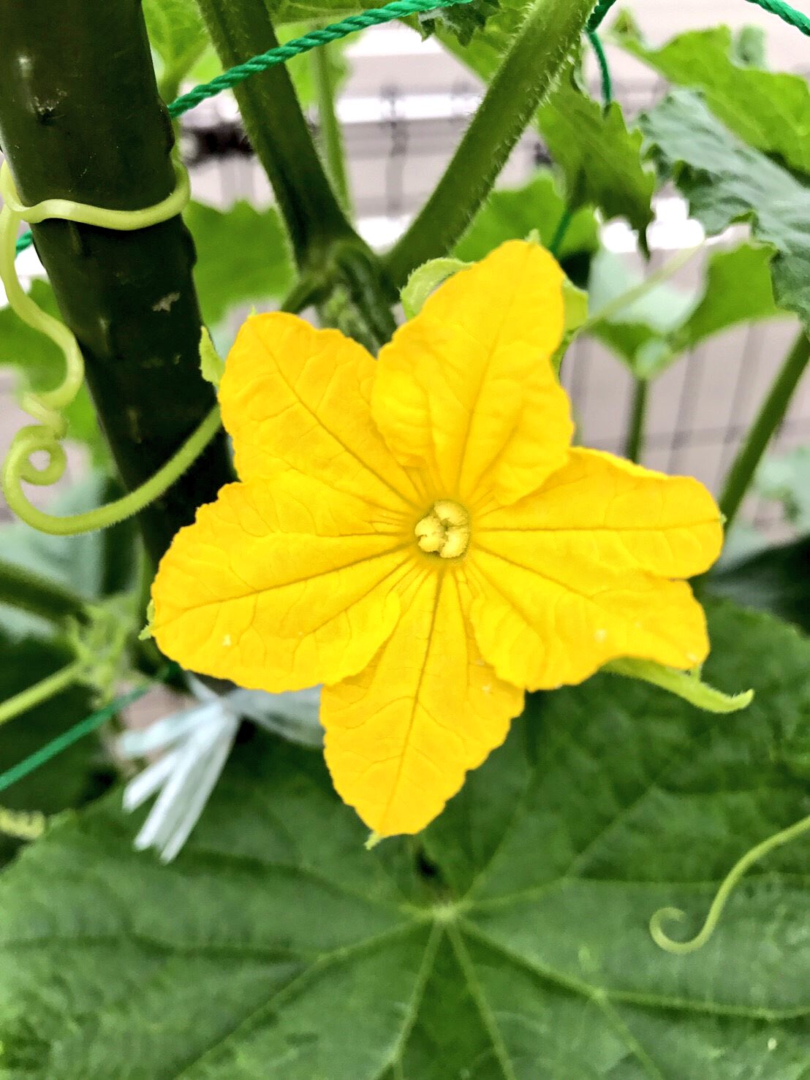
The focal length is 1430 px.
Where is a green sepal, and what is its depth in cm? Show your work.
Location: (680, 685)
Edge pixels: (610, 661), (746, 706)
Size in the image = sqrt((746 - 610)^2 + (706 - 661)^2) = 143 px
True size: about 1.5 cm
Distance = focal length * true size / size in the image = 1430 * 1.5 / 143 = 15.0 cm
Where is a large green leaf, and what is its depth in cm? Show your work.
Location: (574, 130)
Edge pixels: (485, 28), (651, 218)
Size in the image = sqrt((651 - 485)^2 + (218 - 28)^2) = 252 px
True size: about 3.5 cm
Distance = focal length * true size / size in the image = 1430 * 3.5 / 252 = 19.9 cm
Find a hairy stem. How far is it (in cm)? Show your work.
Location: (330, 122)
Edge pixels: (321, 47), (346, 210)
Size in the image = sqrt((346 - 321)^2 + (210 - 47)^2) = 165 px
True size: about 2.8 cm
Distance = focal length * true size / size in the image = 1430 * 2.8 / 165 = 24.3 cm
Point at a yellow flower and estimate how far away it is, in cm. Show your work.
Location: (429, 535)
Edge pixels: (183, 661), (692, 479)
Size in the image = sqrt((692 - 183)^2 + (661 - 479)^2) = 541 px
True size: about 5.6 cm
Distance = focal length * true size / size in the image = 1430 * 5.6 / 541 = 14.8 cm
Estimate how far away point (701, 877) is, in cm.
20.9
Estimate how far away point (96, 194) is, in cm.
15.2
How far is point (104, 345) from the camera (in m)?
0.165
